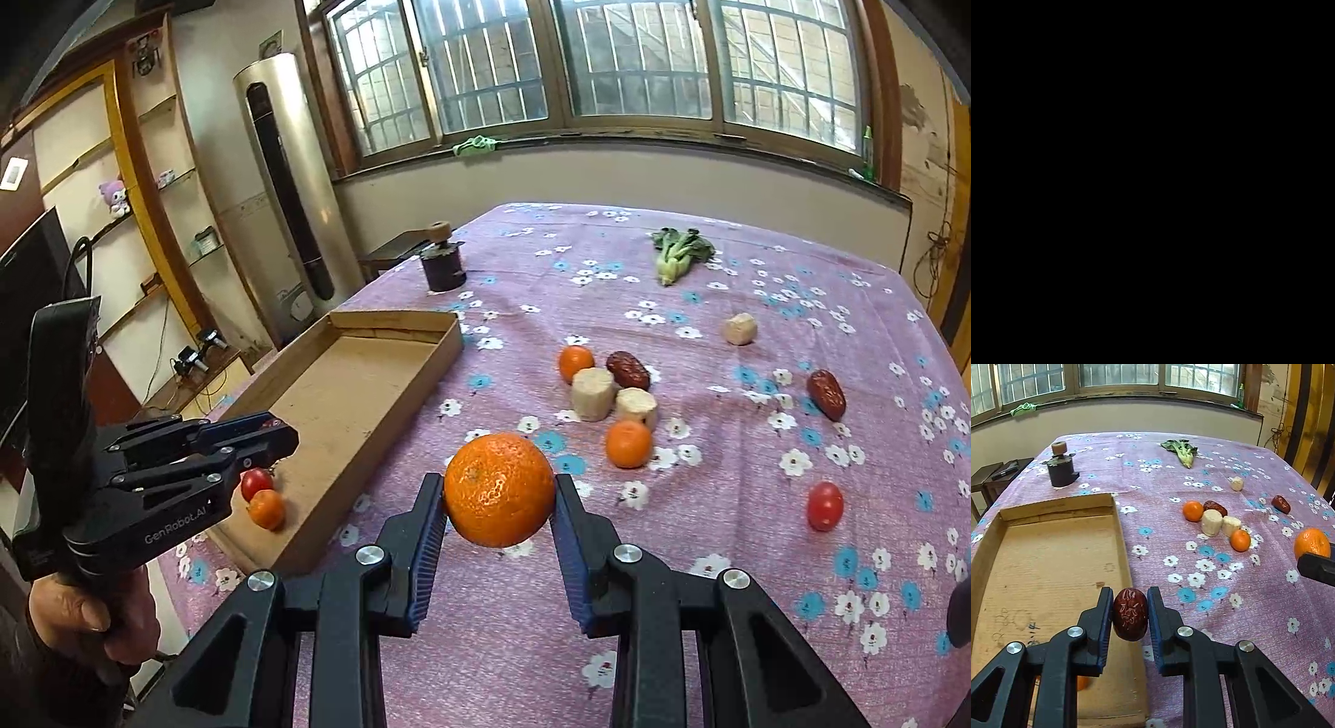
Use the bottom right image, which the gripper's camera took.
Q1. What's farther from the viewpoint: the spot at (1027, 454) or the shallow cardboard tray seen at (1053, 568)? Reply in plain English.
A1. From the camera's viewpoint, the farther of the spot at (1027, 454) and the shallow cardboard tray seen at (1053, 568) is the spot at (1027, 454).

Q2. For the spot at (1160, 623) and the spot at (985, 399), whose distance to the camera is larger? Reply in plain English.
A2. In terms of distance to the camera, between the spot at (1160, 623) and the spot at (985, 399) the larger belongs to the spot at (985, 399).

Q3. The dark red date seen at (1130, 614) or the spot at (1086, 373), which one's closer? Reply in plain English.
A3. Looking at the spot at (1086, 373) and the dark red date seen at (1130, 614), what sits nearer the lens is the dark red date seen at (1130, 614).

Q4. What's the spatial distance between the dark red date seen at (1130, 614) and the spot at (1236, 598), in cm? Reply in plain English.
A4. distance from the dark red date seen at (1130, 614) to the spot at (1236, 598) is roughly 17.6 cm

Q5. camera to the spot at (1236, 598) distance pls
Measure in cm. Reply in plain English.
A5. The distance between the lens and the spot at (1236, 598) is 23.3 cm.

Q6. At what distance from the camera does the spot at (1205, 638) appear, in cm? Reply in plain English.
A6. The camera sees the spot at (1205, 638) at a depth of 7.7 cm.

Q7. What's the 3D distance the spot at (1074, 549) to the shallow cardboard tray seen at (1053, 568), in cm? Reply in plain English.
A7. The Euclidean distance from the spot at (1074, 549) to the shallow cardboard tray seen at (1053, 568) measures 4.2 cm.

